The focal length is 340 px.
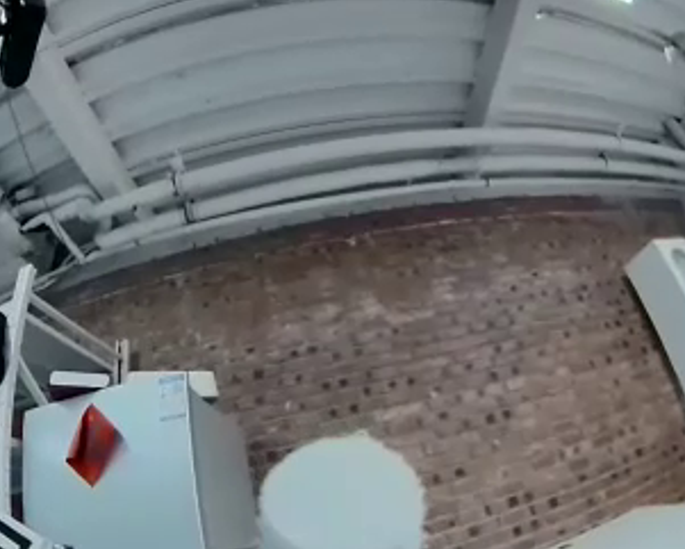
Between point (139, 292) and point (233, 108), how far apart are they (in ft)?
3.393

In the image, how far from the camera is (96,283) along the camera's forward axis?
1725 mm

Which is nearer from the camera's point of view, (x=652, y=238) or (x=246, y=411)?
(x=246, y=411)

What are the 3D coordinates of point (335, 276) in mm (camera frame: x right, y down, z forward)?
(-32, 9, 1665)

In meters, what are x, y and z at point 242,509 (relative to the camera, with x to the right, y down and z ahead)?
(-0.320, 0.697, 0.856)

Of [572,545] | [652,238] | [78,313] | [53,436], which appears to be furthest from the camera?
[652,238]

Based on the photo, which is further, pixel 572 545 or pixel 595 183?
pixel 595 183

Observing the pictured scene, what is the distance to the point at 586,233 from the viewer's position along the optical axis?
1875 millimetres

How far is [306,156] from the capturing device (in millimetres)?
1535

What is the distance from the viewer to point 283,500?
77 mm

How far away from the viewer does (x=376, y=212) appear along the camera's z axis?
1916 mm

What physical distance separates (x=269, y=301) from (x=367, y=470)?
154.8 cm

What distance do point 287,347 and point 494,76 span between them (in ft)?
5.343

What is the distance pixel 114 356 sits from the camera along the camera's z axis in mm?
1311

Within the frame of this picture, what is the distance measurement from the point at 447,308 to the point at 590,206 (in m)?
1.381

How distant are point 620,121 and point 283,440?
9.513ft

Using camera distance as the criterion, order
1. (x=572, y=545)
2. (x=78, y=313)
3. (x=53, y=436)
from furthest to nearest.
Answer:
(x=78, y=313), (x=572, y=545), (x=53, y=436)

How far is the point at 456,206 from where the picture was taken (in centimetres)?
195.7

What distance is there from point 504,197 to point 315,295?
1.299 meters

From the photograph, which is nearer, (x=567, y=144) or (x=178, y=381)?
(x=178, y=381)

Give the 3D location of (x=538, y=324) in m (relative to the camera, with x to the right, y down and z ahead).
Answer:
(0.933, 0.196, 1.503)

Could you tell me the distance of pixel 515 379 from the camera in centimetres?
134.4

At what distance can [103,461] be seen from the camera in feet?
2.024
